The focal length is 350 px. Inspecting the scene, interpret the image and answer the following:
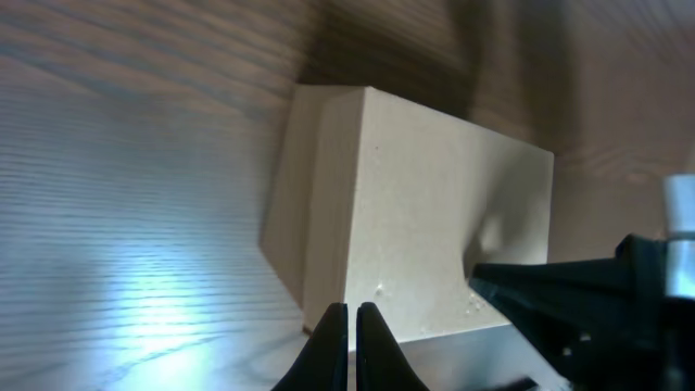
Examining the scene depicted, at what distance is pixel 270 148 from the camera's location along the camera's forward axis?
0.877 ft

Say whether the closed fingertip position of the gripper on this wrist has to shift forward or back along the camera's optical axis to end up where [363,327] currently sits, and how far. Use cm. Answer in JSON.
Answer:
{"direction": "back", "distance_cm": 1.9}

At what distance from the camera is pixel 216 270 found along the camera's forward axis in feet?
0.899

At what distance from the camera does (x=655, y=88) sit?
1.850 ft

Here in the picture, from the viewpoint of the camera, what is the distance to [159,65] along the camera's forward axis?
21.5 cm

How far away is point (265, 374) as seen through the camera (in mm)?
329

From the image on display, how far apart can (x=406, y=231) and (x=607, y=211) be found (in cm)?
58.7

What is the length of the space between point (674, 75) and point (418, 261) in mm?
684

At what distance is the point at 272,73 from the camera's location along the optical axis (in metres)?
0.252

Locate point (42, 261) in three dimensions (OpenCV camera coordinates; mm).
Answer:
(-189, 40, 214)

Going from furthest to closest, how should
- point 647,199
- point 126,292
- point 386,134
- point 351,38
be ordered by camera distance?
1. point 647,199
2. point 351,38
3. point 126,292
4. point 386,134

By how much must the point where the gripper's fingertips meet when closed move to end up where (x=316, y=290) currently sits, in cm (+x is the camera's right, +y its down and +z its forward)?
(-1.9, 2.2, 11.2)

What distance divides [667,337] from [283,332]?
27.2 centimetres

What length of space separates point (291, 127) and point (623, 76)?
514 mm

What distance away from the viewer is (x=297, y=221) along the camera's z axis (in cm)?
24.2

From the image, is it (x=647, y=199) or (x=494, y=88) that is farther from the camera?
(x=647, y=199)

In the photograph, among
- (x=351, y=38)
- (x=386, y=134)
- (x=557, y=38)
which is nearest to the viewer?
(x=386, y=134)

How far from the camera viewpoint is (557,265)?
0.640 feet

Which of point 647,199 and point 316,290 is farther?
point 647,199

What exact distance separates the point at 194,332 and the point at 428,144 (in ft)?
0.761

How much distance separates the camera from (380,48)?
0.952 feet

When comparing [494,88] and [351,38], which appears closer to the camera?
[351,38]

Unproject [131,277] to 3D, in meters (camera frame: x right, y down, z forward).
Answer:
(-0.152, 0.056, 0.243)

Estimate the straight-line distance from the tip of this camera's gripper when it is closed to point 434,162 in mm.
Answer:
129

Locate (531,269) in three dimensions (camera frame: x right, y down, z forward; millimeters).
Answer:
(102, 42, 198)

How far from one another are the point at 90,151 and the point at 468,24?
32.3cm

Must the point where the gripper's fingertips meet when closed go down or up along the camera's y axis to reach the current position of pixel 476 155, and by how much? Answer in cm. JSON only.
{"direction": "up", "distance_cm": 5.9}
